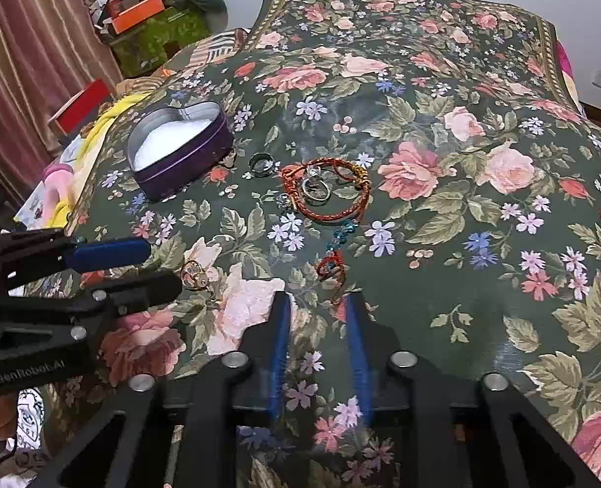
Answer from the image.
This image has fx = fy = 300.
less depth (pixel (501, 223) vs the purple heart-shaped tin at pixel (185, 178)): Pixel (501, 223).
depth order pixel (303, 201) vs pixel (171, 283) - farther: Pixel (303, 201).
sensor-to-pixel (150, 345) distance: 0.16 m.
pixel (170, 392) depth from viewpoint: 0.07 m.
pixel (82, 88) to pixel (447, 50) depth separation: 0.81 m.
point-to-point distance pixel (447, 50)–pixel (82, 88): 1.82 m.
